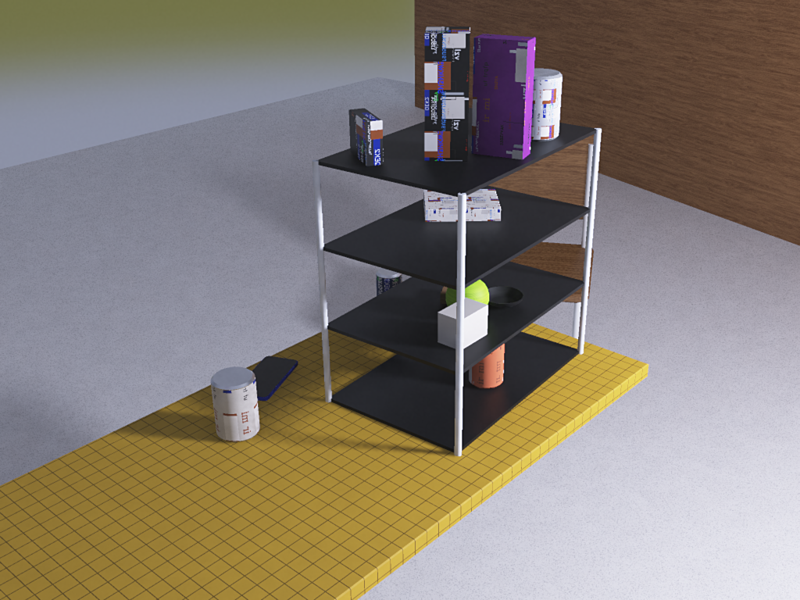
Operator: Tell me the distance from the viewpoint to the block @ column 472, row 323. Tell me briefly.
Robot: 1.54m, roughly.
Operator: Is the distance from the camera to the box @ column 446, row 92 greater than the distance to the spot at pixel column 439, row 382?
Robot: No.
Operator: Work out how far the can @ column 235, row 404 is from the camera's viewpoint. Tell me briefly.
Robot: Somewhere near 1.54m.
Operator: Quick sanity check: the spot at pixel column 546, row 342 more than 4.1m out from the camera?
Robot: No.
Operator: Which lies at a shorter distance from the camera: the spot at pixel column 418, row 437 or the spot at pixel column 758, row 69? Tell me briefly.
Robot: The spot at pixel column 418, row 437.
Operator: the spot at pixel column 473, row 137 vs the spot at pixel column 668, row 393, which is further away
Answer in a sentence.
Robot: I think the spot at pixel column 668, row 393.
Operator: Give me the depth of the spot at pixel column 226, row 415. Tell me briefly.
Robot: Somewhere near 1.55m.
